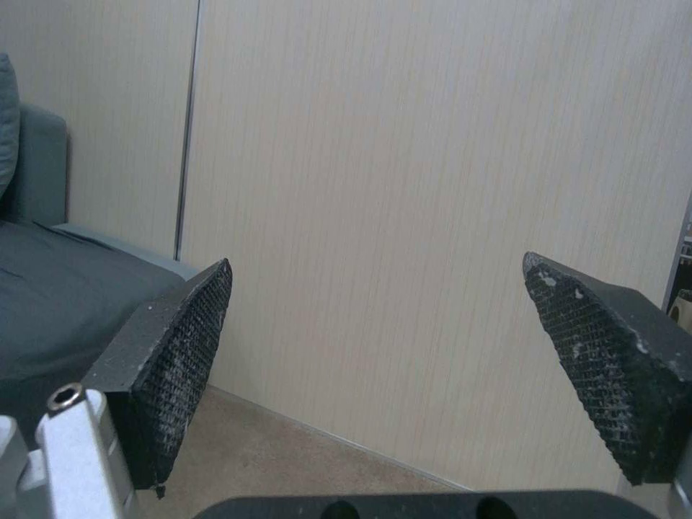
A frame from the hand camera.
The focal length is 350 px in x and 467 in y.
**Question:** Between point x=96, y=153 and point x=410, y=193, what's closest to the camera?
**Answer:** point x=410, y=193

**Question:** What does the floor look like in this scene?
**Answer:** The floor is a plain brownish-beige surface.

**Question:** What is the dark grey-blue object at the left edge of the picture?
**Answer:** It looks like a sofa with a cushion on it.

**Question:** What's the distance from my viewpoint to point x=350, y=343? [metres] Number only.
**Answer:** 1.015

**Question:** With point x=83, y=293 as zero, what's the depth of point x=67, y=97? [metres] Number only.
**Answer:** 0.356

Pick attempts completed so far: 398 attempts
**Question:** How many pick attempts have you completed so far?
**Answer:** I have completed 398 pick attempts so far.

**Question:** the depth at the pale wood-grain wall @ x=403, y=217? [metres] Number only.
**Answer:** 0.941

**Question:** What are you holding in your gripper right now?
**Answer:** I'm not holding anything; the gripper's jaws are open and empty.

